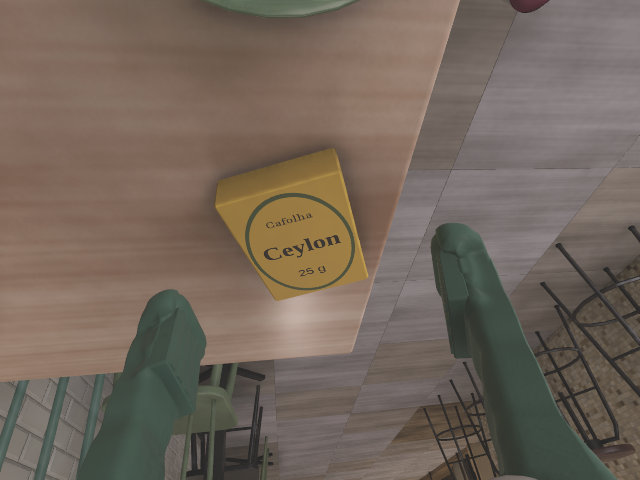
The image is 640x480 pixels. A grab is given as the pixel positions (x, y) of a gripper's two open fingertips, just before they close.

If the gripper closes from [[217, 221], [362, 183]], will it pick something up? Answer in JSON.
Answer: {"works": true}

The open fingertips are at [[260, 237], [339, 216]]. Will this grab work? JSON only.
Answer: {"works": false, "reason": "too_narrow"}

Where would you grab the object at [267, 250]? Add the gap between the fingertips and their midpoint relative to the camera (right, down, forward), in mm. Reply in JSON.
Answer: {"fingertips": [[230, 246], [372, 207]], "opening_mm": 83, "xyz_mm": [-11, -7, 196]}

